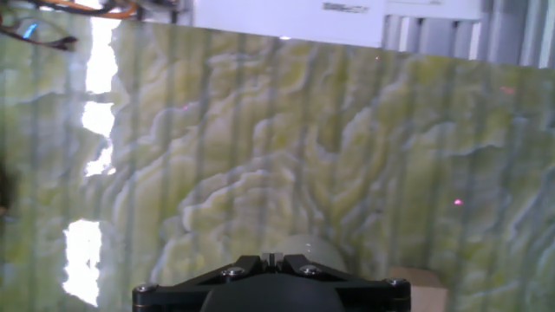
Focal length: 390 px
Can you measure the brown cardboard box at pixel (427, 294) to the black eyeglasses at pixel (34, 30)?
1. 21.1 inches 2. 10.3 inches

1.

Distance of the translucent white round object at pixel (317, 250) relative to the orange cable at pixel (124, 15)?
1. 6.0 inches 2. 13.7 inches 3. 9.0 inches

2.

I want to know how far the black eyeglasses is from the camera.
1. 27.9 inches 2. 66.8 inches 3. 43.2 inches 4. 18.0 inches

4.

